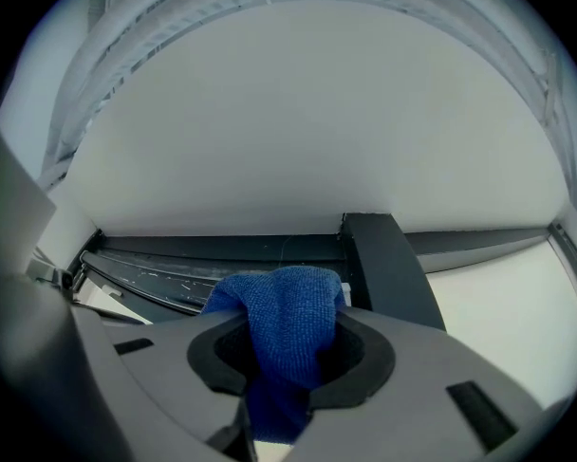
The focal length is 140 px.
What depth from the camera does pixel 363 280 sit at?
0.132 m

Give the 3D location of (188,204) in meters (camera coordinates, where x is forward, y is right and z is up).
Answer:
(0.204, -0.163, 0.043)

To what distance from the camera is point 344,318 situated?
71 millimetres

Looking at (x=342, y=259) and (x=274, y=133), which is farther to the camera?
(x=342, y=259)

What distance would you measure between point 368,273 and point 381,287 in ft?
0.063

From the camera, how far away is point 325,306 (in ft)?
0.239

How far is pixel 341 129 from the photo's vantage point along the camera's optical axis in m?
0.118

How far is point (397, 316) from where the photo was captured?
0.097 meters

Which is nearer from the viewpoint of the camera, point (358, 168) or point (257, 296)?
point (257, 296)

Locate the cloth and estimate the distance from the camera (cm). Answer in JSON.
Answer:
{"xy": [283, 308], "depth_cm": 7.4}

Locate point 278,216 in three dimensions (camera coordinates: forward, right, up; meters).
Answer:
(0.208, -0.015, 0.021)

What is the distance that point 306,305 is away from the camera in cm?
7.2

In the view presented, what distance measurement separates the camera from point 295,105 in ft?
0.350

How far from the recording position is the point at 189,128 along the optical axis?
12.2 cm

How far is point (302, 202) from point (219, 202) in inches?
4.73

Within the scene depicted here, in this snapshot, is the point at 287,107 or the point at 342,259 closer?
the point at 287,107

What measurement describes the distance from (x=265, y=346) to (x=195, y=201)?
0.715 ft

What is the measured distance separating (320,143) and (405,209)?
0.516 ft
